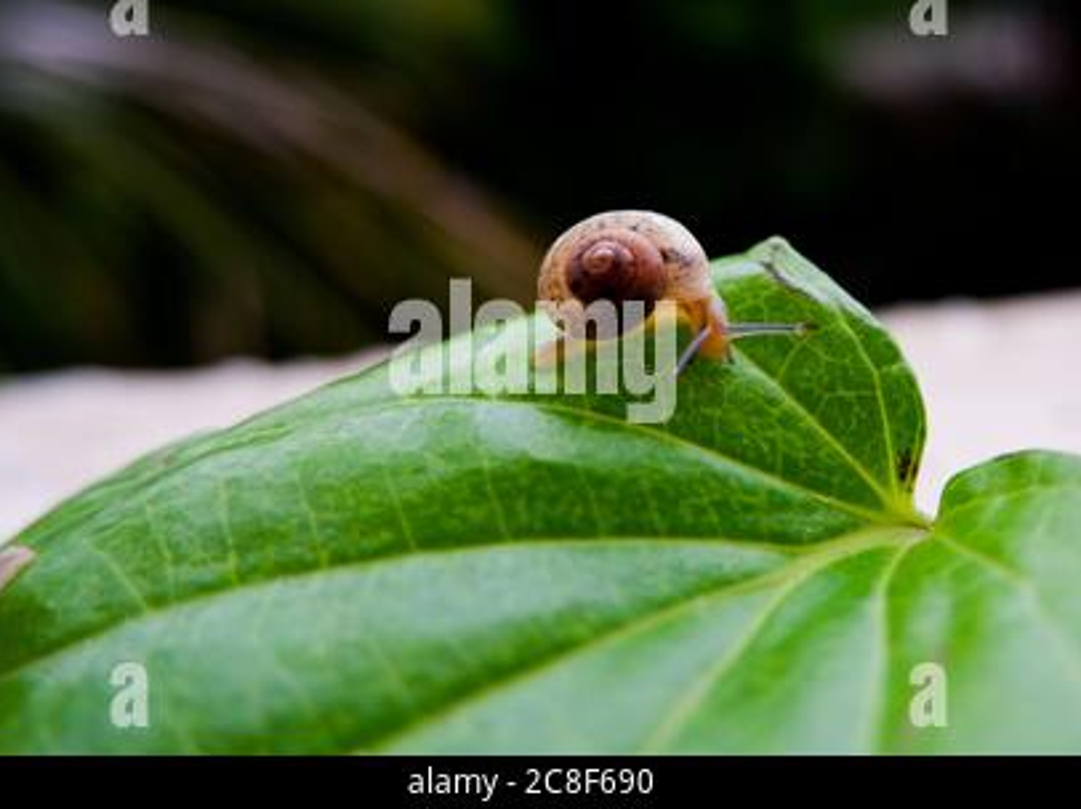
the depth at the snail shell seen at 632,272? (in centimeters)

Maybe 16.9 cm.

What is the real-world size of the snail shell seen at 632,272 at its longest? (in centimeters)

1.2 cm end to end.

